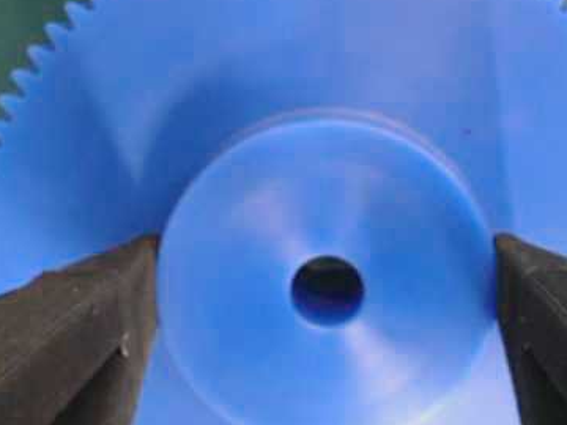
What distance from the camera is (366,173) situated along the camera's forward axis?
159 millimetres

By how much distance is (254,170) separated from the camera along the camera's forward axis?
16.0 cm

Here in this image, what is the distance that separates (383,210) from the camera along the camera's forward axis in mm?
160

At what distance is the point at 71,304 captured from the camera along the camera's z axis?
12.8cm

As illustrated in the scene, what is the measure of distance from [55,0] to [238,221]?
0.066 m

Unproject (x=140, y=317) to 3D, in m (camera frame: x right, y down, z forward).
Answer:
(-0.023, 0.017, 0.163)

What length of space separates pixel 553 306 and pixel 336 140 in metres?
0.047

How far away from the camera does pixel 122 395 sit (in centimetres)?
15.1

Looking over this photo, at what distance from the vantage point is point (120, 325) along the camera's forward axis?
0.151 meters

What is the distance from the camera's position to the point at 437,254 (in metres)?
0.161

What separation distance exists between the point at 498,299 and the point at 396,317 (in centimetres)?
1.7

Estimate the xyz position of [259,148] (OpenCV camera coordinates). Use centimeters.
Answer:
(-0.4, -1.0, 15.9)

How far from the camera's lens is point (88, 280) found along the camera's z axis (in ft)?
0.454

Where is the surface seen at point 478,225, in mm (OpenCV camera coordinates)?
(31, 2, 159)

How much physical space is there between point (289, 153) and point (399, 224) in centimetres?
2.1

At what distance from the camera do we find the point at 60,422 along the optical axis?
0.137 m
